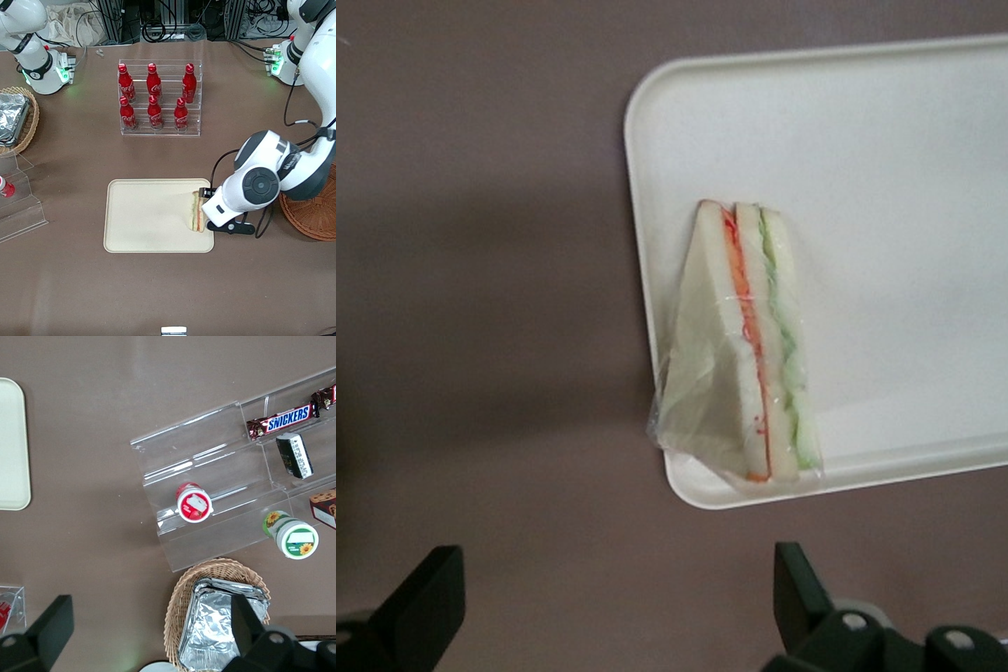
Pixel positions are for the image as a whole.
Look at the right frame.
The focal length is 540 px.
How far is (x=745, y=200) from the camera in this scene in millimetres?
302

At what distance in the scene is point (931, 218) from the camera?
312 mm

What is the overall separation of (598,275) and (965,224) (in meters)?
0.218

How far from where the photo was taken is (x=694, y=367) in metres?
0.288

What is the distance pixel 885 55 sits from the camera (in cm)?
28.2

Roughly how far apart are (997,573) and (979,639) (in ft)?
1.307

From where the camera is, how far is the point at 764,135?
0.291 meters

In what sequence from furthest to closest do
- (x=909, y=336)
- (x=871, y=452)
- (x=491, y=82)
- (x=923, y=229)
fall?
(x=871, y=452)
(x=909, y=336)
(x=923, y=229)
(x=491, y=82)

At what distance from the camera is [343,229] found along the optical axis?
29.2 centimetres

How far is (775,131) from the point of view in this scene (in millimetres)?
290

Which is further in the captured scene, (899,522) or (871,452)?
(899,522)

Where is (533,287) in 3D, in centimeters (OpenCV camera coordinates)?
(-7.8, -2.7, 30.9)

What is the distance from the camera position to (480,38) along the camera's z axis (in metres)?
0.268

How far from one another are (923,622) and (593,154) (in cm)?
42.5

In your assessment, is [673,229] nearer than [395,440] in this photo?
Yes

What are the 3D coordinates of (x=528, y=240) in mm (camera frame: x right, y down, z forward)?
(-78, -52, 301)

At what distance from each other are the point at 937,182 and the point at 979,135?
0.109 ft
